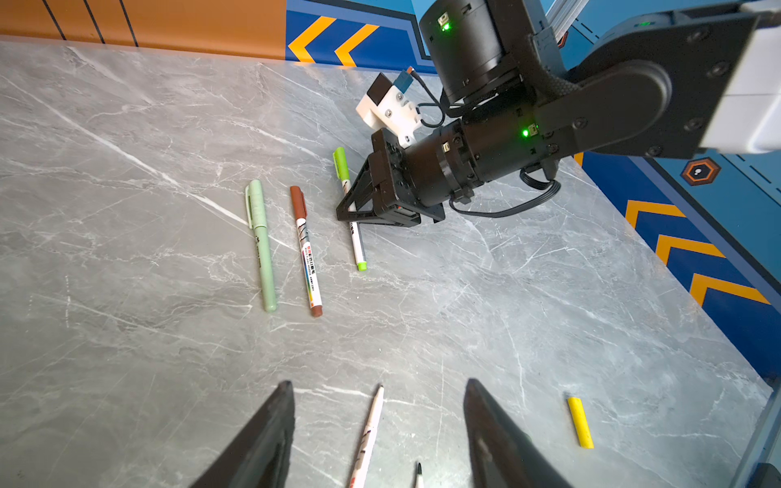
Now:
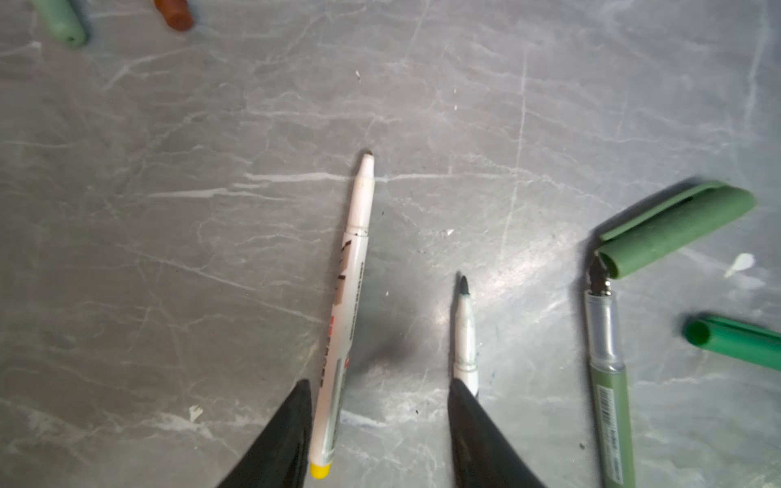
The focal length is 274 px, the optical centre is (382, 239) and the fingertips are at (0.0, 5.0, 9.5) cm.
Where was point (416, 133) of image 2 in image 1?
[401, 380]
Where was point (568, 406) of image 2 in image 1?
out of view
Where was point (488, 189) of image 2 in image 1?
[430, 414]
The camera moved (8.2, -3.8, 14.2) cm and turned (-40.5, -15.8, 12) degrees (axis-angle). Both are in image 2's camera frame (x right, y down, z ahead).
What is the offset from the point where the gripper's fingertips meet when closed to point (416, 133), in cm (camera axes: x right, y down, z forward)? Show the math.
In image 1: (401, 380)
Lens distortion: small
Without the rotation = (401, 380) rotated by (40.5, 15.8, -12) degrees = (486, 161)
Parallax in x = 486 - 416 = 70 px
Pixels from centre = 486 - 382 = 104 px
Depth = (focal length · move right - pixels from centre · move ahead) / parallax = (274 · 8.2 - 104 · 14.2) / 70 = (2246.8 - 1476.8) / 70 = 770 / 70 = 11.0 cm
Right of the camera ≈ 1.4 cm
Down from the camera ≈ -4.0 cm
From the fingertips = (right, down, depth) - fingertips = (1.4, -4.0, 11.0) - (0.0, 5.0, 9.5) = (1.4, -9.0, 1.5) cm
Would the fingertips close on that exact spot? no
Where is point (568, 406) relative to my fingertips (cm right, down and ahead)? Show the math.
In image 1: out of view, so can't triangulate
Depth by eye ≈ 12.5 cm
Right of the camera ≈ 8.5 cm
Down from the camera ≈ 7.2 cm
From the fingertips = (right, down, depth) - fingertips = (8.5, 7.2, 12.5) - (0.0, 5.0, 9.5) = (8.5, 2.2, 3.0) cm
Would the fingertips close on that exact spot? no
